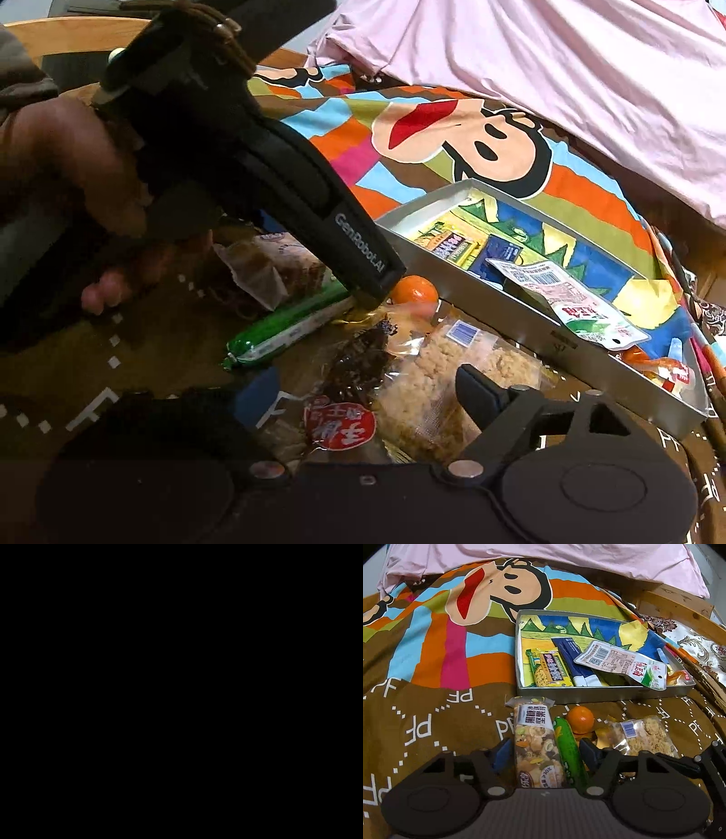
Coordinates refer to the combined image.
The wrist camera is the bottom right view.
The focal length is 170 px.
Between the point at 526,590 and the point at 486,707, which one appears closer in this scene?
the point at 486,707

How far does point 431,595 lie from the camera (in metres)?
0.294

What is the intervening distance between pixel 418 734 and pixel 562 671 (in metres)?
0.208

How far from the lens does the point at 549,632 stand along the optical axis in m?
0.357

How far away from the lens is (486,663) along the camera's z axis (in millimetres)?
243

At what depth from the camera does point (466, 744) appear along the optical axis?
0.412 feet

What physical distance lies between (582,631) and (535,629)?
0.117 metres

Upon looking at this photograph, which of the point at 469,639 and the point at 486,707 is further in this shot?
the point at 469,639

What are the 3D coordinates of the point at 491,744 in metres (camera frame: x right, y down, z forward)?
(-0.048, 0.038, 0.141)

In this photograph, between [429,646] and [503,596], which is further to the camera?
[503,596]

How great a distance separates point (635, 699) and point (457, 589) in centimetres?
41.4

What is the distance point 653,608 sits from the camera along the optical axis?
1.830 ft

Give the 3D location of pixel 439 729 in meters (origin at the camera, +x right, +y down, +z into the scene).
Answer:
(-0.093, 0.024, 0.124)

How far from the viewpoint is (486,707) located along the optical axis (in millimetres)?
178

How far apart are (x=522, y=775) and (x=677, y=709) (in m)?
0.281

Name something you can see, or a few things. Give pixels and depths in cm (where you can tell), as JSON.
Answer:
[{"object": "green stick snack", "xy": [568, 748], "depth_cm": 14.8}, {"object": "metal tray", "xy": [603, 693], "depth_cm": 22.0}, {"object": "pink pillow", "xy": [552, 550]}, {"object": "blue packet", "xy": [569, 653], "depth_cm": 29.5}, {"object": "clear nut bar packet", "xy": [536, 748]}, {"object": "wooden bed rail", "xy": [681, 605]}]

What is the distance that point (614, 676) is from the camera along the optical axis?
9.74 inches

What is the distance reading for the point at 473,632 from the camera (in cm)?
27.9
